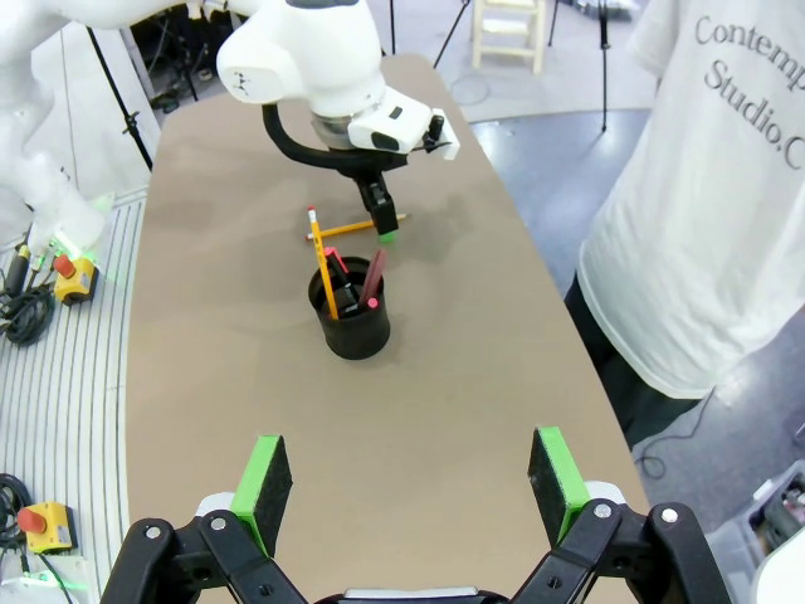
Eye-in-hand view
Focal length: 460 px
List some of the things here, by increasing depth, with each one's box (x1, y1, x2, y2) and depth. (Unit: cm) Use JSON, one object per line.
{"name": "black pen cup", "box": [308, 257, 390, 360], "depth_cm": 49.7}
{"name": "yellow emergency stop box", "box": [18, 502, 75, 554], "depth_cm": 49.9}
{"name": "black pen", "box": [327, 248, 358, 313], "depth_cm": 49.9}
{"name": "yellow emergency stop box", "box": [54, 257, 98, 306], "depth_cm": 74.3}
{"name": "gray plastic bin", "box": [707, 461, 805, 604], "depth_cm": 98.5}
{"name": "black tripod", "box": [87, 28, 153, 170], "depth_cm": 101.0}

